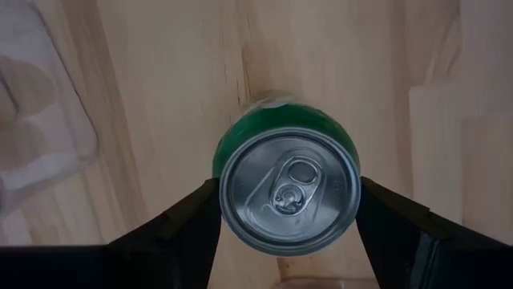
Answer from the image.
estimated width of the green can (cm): 5.4
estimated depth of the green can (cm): 9.4
